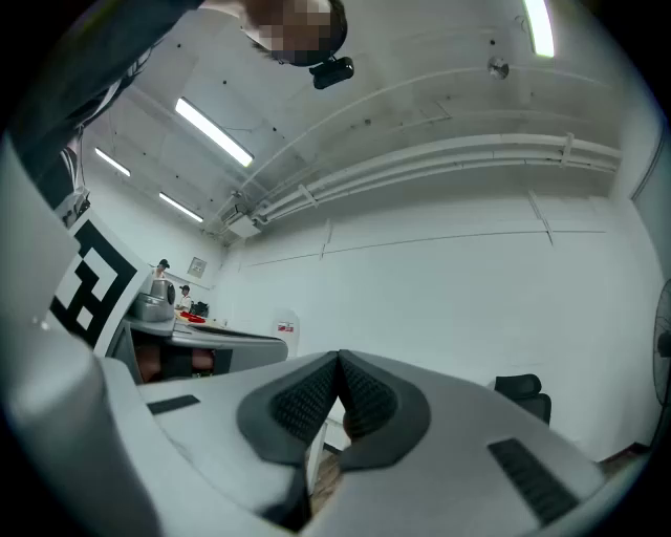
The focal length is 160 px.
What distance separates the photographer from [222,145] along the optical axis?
1379mm

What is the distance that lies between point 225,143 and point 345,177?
156.3cm

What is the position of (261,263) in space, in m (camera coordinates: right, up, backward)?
(-1.547, 0.146, -3.026)

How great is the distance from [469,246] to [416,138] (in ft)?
5.59

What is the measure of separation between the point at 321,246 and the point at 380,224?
0.86m

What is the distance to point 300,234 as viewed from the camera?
2676mm

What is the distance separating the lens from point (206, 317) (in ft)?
12.40

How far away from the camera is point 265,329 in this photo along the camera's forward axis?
7.069ft

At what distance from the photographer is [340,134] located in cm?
195.7

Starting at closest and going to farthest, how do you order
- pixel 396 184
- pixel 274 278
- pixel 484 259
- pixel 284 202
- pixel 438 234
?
pixel 484 259 < pixel 438 234 < pixel 396 184 < pixel 284 202 < pixel 274 278

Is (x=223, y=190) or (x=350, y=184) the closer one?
(x=350, y=184)

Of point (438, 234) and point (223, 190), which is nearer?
point (438, 234)

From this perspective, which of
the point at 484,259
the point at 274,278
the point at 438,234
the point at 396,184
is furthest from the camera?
the point at 274,278

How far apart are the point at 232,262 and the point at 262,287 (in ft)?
7.57

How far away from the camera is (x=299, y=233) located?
8.874 feet

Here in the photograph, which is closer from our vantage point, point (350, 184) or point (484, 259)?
point (484, 259)

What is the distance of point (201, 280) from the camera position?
13.471 ft

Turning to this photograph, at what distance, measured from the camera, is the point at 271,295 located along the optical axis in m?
2.42

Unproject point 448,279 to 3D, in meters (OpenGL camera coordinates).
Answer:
(0.945, -0.073, -1.194)

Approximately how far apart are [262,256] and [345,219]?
1.96 metres

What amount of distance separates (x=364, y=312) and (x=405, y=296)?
0.41 metres

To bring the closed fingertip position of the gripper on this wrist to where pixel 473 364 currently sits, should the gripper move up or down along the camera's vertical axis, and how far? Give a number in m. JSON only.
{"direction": "down", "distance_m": 0.628}

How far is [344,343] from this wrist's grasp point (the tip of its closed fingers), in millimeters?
1506

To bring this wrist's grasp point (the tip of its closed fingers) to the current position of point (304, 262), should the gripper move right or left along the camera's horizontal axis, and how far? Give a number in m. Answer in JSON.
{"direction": "left", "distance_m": 0.480}

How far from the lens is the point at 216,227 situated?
3952mm

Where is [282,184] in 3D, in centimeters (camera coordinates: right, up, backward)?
(-96.5, 152.0, -247.9)

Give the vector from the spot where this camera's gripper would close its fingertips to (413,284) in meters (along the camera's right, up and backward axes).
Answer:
(0.693, -0.072, -1.242)
